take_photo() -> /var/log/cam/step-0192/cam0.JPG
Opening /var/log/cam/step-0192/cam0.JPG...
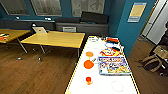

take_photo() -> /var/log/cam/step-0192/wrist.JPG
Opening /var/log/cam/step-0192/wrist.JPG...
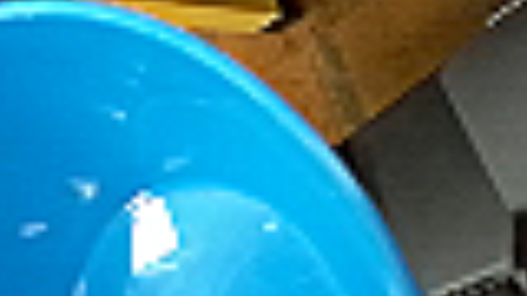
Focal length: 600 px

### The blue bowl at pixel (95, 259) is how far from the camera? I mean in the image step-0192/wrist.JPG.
19.9 cm or so.

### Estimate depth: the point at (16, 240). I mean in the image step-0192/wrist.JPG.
Looks like 18.9 cm.

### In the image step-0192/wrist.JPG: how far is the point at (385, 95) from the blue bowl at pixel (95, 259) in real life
My estimate is 85.0 cm.

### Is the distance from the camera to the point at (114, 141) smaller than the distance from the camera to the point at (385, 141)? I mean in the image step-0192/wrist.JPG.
Yes.

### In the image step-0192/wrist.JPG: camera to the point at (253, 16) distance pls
Around 102.4 cm.

